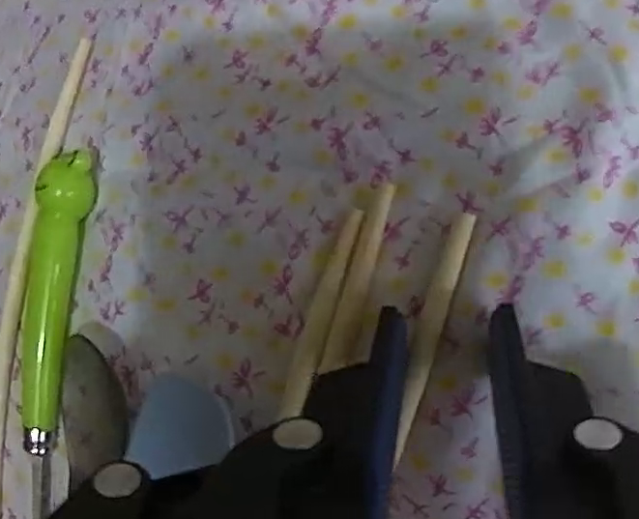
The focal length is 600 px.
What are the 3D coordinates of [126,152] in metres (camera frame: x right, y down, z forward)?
(-0.053, -0.027, 0.154)

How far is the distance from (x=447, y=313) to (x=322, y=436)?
0.05m

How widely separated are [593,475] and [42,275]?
0.440 ft

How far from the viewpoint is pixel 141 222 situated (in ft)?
0.49

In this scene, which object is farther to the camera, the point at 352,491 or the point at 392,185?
the point at 392,185

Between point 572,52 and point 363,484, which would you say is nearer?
point 363,484

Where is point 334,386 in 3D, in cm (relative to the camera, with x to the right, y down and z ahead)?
(0.2, 2.0, 9.4)

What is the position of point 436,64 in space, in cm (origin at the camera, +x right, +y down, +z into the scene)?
(2.6, -4.5, 13.0)

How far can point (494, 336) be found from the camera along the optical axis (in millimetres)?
105

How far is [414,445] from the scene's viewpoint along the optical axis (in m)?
0.12

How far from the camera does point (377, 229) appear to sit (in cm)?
12.9

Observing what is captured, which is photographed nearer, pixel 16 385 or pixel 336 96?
pixel 336 96

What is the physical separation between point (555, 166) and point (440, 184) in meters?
0.03

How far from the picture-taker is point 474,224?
0.12m

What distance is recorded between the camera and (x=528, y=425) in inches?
3.12

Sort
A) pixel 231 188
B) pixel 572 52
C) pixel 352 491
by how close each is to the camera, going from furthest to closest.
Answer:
pixel 231 188
pixel 572 52
pixel 352 491

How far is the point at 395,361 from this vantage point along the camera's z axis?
0.10 m

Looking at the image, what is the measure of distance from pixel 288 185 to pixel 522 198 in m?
0.05

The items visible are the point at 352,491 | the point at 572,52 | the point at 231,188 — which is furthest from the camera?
the point at 231,188

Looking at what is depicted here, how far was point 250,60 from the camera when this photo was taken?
0.15 metres

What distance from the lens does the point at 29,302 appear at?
0.15 meters
